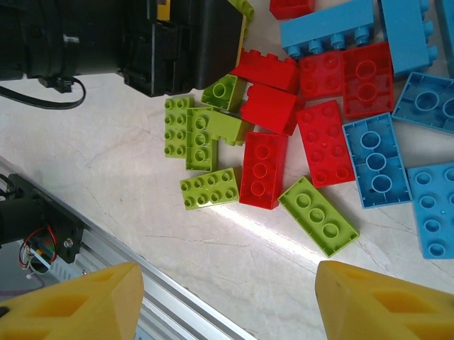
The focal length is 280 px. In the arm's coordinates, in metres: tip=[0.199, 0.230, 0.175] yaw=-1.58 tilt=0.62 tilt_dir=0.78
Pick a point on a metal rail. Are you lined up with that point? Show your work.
Metal rail: at (107, 241)
Where the gripper would land if lowered vertically: (313, 206)
Offset right in the picture: about -0.272 m
Offset up in the picture: about -0.069 m
Picture right, in the arm's axes = (cos(yaw), sin(yaw)) = (cos(-1.58), sin(-1.58)) = (-0.009, -1.000)
Picture up, in the arm's axes = (-sin(yaw), cos(yaw)) = (1.000, -0.009)
Move = offset right * picture right + offset up * picture up = -0.272 * (-0.009, -1.000) + (-0.069) * (1.000, -0.009) = (-0.067, 0.273) m
New position = tip + move = (0.199, 0.230) + (-0.067, 0.273) = (0.132, 0.503) m
Length of the move = sqrt((-0.067)^2 + 0.273^2) = 0.281 m
Lined up (within 0.02 m)? 0.281 >= 0.02, so no
